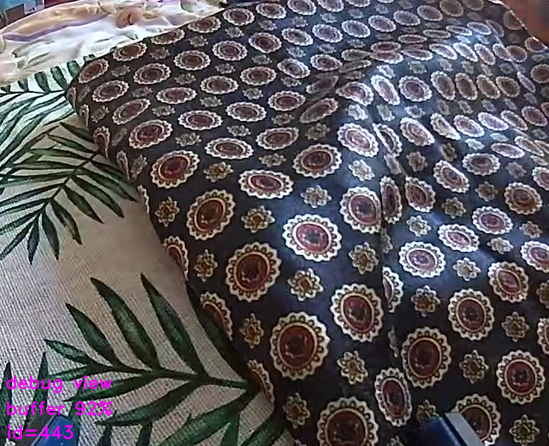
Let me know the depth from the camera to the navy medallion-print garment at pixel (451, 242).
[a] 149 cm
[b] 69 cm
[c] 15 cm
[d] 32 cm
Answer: [c] 15 cm
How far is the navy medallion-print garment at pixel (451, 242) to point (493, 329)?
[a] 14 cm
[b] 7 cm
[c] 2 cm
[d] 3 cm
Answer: [d] 3 cm
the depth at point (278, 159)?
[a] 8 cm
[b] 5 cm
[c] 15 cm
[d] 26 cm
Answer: [c] 15 cm
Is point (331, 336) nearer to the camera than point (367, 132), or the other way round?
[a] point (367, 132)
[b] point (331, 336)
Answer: [b] point (331, 336)
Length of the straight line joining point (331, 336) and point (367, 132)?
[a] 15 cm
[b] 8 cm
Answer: [b] 8 cm
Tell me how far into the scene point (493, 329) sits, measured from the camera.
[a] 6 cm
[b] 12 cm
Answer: [b] 12 cm
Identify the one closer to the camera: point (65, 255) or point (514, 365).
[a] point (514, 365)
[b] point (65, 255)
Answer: [a] point (514, 365)
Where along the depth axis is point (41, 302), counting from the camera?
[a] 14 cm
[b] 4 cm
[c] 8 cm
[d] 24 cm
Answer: [a] 14 cm
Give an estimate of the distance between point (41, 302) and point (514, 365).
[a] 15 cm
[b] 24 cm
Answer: [a] 15 cm
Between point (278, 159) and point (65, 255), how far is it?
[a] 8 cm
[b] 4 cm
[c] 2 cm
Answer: [a] 8 cm
